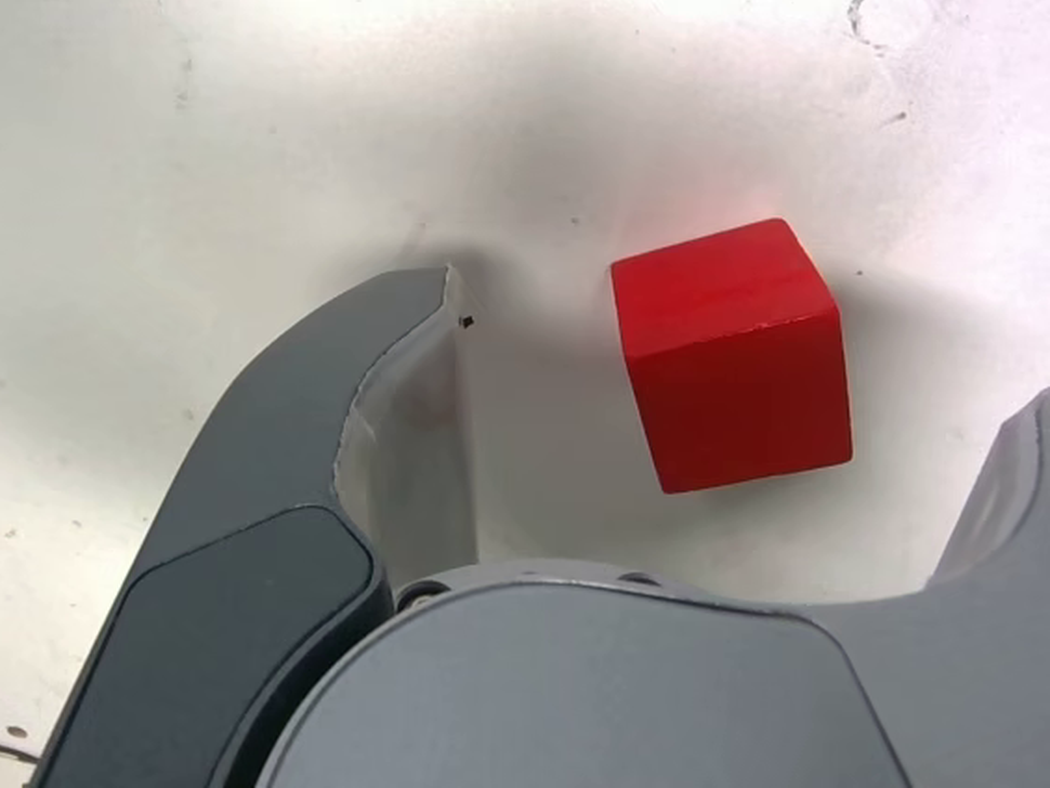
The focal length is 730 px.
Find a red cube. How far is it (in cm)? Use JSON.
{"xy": [729, 315], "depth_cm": 14.1}
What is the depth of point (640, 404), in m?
0.147
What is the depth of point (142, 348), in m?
0.206
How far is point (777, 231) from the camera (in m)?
0.158
